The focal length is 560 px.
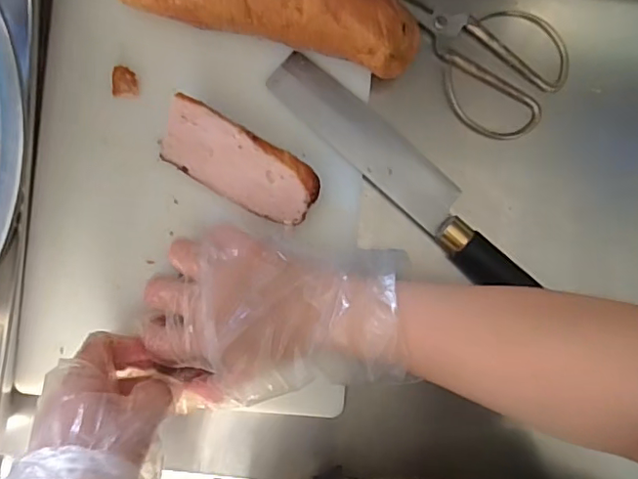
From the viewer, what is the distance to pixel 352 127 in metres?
0.431

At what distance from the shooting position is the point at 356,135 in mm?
431

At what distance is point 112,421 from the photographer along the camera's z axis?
329 millimetres

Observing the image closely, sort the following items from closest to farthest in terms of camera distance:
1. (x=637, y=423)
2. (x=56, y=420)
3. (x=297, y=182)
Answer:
(x=637, y=423), (x=56, y=420), (x=297, y=182)

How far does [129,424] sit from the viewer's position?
0.333 metres

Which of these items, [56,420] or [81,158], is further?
[81,158]

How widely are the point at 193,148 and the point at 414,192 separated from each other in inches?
6.65

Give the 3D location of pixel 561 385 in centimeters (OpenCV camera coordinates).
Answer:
(12.9, 7.8, 29.8)

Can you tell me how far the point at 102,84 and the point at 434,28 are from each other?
261 mm

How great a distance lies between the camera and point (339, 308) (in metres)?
0.355

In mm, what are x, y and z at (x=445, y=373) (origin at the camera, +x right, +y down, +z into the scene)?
(74, 79, 330)

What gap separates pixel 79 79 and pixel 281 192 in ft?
0.603

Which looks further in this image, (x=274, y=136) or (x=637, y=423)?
(x=274, y=136)

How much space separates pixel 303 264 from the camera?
14.64 inches

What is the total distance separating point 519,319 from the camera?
31.5cm

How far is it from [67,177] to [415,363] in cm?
29.5

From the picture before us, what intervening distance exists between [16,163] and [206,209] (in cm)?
14.0

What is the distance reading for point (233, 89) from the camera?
0.427m

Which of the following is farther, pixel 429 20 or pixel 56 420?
pixel 429 20

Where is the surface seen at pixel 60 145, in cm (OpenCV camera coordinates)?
(-19.9, -7.3, 43.0)

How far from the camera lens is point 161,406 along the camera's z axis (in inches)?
14.17

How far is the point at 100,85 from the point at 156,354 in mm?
211

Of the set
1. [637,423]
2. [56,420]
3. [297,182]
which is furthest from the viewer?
[297,182]
